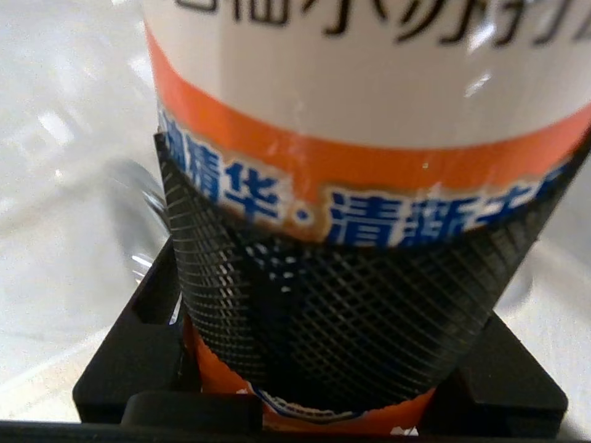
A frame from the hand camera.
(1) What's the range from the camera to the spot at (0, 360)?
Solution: around 46.8 cm
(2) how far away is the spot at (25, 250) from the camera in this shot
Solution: around 41.9 cm
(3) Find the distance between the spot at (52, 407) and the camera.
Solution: around 51.4 cm
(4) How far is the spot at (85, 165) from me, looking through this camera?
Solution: around 41.9 cm
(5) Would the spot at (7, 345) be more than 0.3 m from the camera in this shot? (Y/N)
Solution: Y
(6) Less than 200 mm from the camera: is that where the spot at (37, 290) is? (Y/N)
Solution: N
